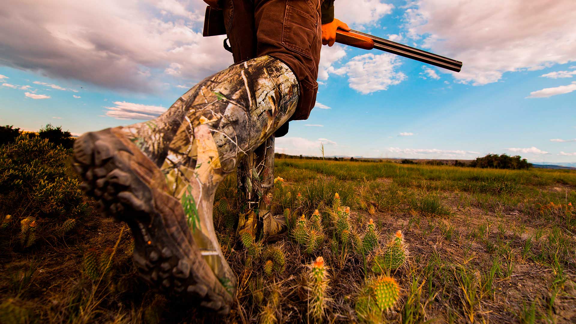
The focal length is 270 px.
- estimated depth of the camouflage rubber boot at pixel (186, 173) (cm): 35.5
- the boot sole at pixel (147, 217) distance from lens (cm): 30.9
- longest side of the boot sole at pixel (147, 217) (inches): 10.1
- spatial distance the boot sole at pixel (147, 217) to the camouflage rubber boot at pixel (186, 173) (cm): 7.1
